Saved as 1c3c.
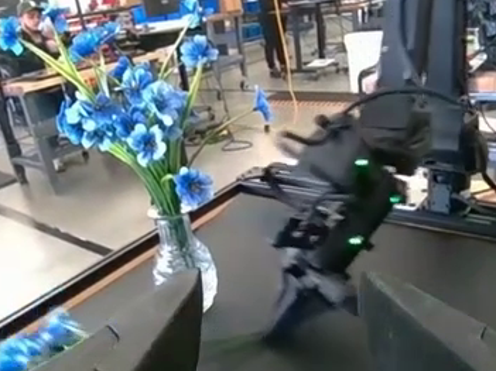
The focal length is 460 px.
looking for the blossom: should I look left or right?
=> left
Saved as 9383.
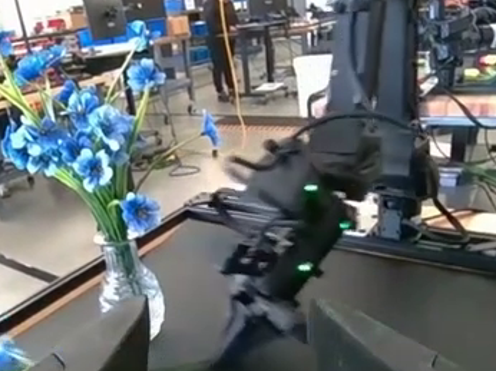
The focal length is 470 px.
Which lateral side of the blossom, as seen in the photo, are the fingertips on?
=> right
